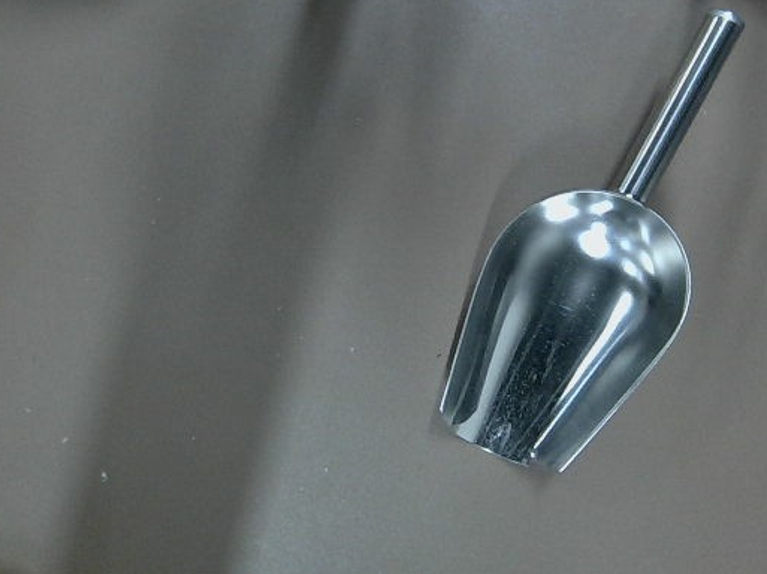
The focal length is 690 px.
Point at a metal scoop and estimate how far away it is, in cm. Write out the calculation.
Location: (568, 337)
Endpoints: (559, 194), (688, 301)
Span in the image = √((688 − 559)² + (301 − 194)²) = 168 px
Physical span ≈ 7.9 cm
Distance = focal length × physical span ÷ span in the image = 690 × 7.9 ÷ 168 = 32.4 cm
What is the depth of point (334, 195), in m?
0.358
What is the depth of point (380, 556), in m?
0.360
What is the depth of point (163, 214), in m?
0.354
